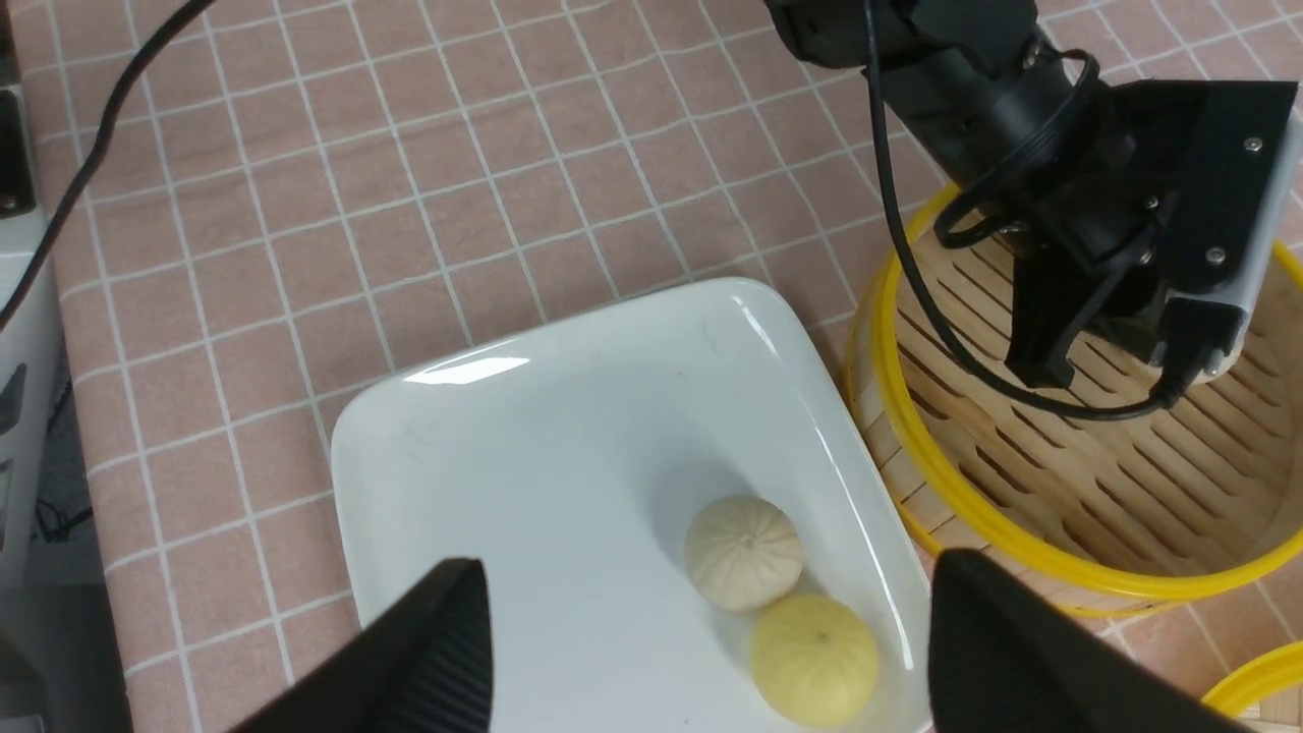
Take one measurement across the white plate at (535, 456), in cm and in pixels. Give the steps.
Actual size ≈ 25.4 cm
Edges: (339, 514), (891, 504)
Size in pixels = √((891 - 339)² + (514 - 504)²) = 552 px
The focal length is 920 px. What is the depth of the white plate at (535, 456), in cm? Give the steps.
Depth = focal length × actual size / size in pixels = 920 × 25.4 / 552 = 42.3 cm
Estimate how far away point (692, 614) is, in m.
0.424
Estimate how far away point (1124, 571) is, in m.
0.385
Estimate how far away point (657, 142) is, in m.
0.532
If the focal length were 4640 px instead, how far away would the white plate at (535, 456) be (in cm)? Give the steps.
Depth = focal length × actual size / size in pixels = 4640 × 25.4 / 552 = 213.5 cm
